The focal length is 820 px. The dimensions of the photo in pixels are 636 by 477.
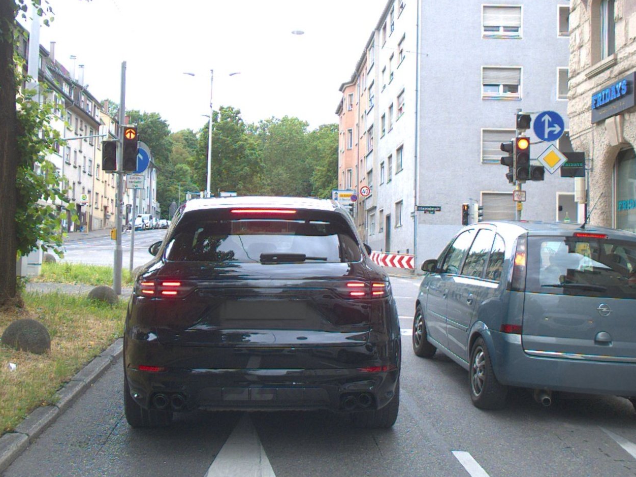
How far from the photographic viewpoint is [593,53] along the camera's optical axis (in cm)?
1761

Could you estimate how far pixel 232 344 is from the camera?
518cm

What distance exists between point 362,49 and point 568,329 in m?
49.1

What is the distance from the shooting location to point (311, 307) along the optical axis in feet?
17.0

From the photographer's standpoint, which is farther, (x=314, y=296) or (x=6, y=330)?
(x=6, y=330)

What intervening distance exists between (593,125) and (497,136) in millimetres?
19877

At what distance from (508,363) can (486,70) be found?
32.0 m

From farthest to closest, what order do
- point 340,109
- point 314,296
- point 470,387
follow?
1. point 340,109
2. point 470,387
3. point 314,296

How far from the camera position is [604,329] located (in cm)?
662

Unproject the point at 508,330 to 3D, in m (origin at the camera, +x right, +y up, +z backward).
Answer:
(1.56, -0.72, -6.83)

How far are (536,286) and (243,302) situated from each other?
266 cm

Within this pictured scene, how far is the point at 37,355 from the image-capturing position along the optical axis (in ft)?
24.8

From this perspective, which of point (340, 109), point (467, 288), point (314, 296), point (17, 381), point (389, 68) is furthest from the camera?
point (340, 109)

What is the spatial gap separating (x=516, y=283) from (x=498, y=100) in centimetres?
3175

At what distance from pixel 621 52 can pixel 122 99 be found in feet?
31.9

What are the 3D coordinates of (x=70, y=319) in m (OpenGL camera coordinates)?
(-3.05, -0.95, -10.00)

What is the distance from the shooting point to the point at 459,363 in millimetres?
8880

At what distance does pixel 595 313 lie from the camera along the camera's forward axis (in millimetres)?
6493

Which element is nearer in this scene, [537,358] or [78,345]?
[537,358]

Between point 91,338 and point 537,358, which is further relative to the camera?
point 91,338

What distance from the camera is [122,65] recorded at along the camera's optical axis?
15581 mm

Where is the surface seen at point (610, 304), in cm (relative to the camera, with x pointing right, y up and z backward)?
(230, -49, -662)

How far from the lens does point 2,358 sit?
672 centimetres
